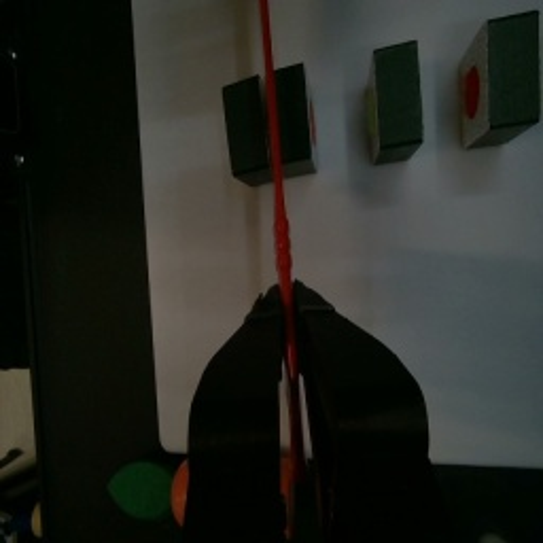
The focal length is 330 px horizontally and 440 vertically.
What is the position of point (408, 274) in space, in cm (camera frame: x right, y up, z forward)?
(8.2, -0.1, 20.1)

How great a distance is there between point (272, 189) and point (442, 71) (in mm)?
112

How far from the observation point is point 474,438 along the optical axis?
198 millimetres

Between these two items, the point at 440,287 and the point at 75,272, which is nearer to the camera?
the point at 440,287

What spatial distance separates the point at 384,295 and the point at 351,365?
0.131 metres

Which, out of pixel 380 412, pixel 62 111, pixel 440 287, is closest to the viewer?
pixel 380 412

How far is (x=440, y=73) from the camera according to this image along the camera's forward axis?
0.191 m

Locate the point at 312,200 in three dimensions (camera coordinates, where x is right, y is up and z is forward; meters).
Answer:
(0.025, 0.034, 0.210)

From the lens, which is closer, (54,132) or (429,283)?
(429,283)

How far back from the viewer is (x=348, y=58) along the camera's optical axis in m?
0.201

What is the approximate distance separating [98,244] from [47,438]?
0.413 ft

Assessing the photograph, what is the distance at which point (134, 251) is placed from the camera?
235mm

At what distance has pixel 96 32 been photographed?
0.232m

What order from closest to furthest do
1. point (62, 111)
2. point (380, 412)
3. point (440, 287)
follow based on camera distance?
point (380, 412)
point (440, 287)
point (62, 111)

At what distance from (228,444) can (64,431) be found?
0.250 metres

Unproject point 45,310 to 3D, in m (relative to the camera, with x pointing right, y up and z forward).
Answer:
(-0.176, -0.022, 0.254)

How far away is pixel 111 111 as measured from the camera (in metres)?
0.233

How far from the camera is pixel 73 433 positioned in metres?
0.255

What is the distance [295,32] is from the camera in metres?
0.206

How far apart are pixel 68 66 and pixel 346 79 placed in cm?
19.8

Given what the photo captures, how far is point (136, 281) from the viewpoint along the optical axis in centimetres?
23.6

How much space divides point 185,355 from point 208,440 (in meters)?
0.169
